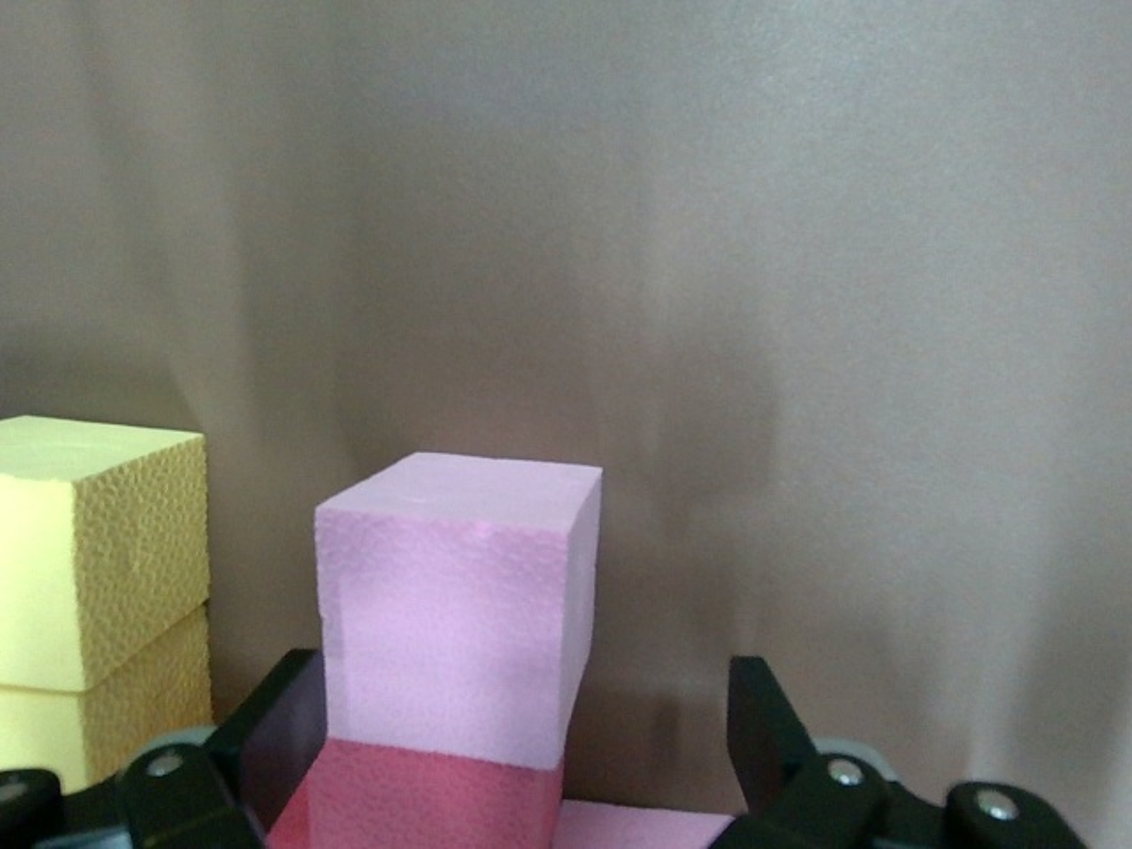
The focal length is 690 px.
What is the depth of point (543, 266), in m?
0.20
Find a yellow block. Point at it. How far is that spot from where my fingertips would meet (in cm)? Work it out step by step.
Where the fingertips would meet: at (528, 691), depth ≈ 16.4 cm
Yellow block: at (103, 508), depth ≈ 18.2 cm
Ahead = object depth - fingertip depth = 18.2 - 16.4 = 1.8 cm
Right of the fingertips ≈ -11.5 cm
Down from the fingertips ≈ -4.2 cm
Straight-line distance = sqrt(ahead^2 + right^2 + down^2) = sqrt(1.8^2 + (-11.5)^2 + (-4.2)^2) = 12.4 cm
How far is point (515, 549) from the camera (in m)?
0.15
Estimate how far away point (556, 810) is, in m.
0.21
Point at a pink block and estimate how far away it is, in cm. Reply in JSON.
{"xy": [453, 558], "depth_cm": 15.3}
